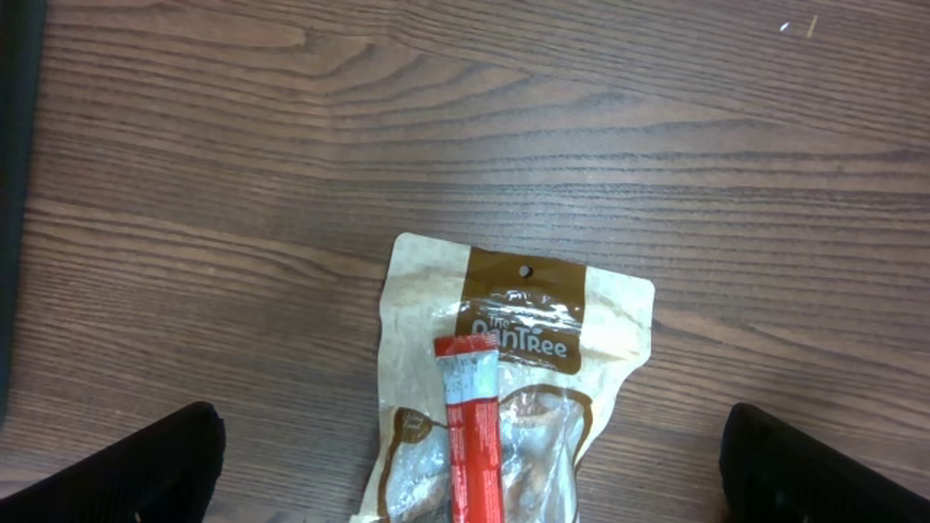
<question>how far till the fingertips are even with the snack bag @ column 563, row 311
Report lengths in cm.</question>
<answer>15.4 cm.</answer>
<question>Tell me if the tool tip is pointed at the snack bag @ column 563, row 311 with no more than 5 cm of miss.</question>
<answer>No.</answer>
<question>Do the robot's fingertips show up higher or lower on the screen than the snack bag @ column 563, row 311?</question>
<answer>Lower.</answer>
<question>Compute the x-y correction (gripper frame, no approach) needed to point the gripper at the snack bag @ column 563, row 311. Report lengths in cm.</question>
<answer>Right by 5.4 cm, down by 6.8 cm.</answer>
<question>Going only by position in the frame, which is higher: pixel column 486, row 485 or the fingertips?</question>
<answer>The fingertips.</answer>
